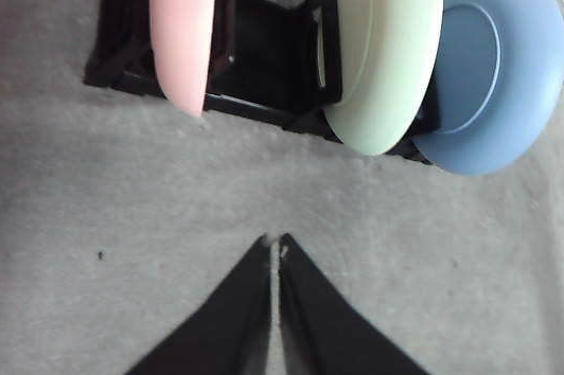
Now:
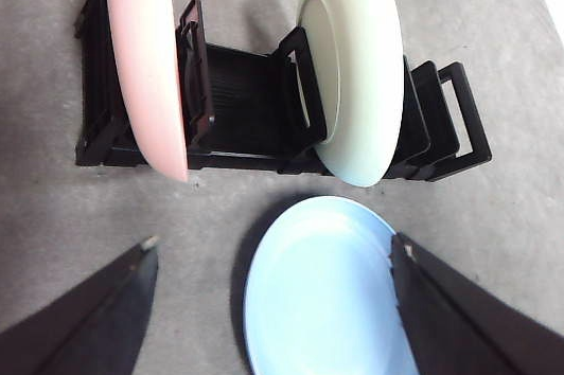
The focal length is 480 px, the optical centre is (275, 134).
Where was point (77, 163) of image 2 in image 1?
[85, 82]
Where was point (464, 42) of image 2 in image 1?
hidden
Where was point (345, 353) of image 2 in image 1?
hidden
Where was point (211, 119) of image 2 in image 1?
[230, 59]
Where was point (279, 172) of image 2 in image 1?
[284, 128]
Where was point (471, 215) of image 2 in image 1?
[459, 204]
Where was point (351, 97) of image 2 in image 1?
[377, 60]
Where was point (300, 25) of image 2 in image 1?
out of view
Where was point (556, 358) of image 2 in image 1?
on the gripper
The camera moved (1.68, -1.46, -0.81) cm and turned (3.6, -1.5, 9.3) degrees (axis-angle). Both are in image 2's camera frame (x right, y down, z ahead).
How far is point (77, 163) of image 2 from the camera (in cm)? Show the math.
Match in image 1: (85, 82)
Lens distortion: small
Without the rotation = (85, 82) rotated by (-3.6, 1.5, -9.3) degrees = (96, 142)
Shift in y = 142 - 163 = -21 px
Pixels from centre = 142 - 134 = 8 px
Depth = (focal length * move down - pixels from centre * move ahead) / shift = (480 * (-1.46) - 8 * (-0.81)) / (-21) = (-700.8 - (-6.48)) / (-21) = -694.32 / (-21) = 33.1 cm
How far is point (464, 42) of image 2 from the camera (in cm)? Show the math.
Match in image 1: hidden, so can't triangulate
Depth by eye ≈ 73.9 cm
